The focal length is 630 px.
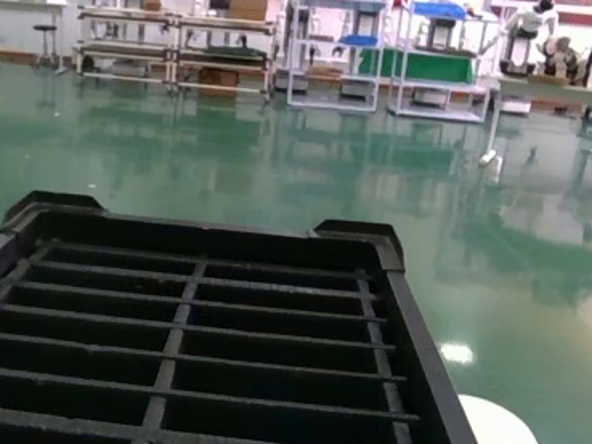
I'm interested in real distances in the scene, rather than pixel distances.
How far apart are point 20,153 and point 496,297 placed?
120.65 inches

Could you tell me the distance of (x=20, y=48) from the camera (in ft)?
22.844

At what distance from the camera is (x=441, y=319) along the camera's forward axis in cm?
253.9

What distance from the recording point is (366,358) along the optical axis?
16.51 inches

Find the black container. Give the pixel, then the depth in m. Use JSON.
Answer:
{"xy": [191, 322], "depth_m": 0.471}

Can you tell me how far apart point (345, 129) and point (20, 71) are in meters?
3.941

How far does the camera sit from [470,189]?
456.8 cm

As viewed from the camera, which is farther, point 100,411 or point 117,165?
point 117,165

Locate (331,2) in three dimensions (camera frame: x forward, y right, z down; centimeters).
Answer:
(625.6, 34.5, -219.2)

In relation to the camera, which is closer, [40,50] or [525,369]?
[525,369]

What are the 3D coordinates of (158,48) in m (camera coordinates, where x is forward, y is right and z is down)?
(6.530, -1.472, -1.849)

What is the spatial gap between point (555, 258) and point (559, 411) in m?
1.551

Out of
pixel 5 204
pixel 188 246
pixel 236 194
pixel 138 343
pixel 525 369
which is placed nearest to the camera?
pixel 138 343

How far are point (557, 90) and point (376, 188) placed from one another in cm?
199.2

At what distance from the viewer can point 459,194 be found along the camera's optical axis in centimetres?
439.7

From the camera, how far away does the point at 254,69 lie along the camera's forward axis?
21.772 ft

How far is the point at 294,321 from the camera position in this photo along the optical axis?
0.455 metres

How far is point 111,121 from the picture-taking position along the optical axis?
5243 millimetres
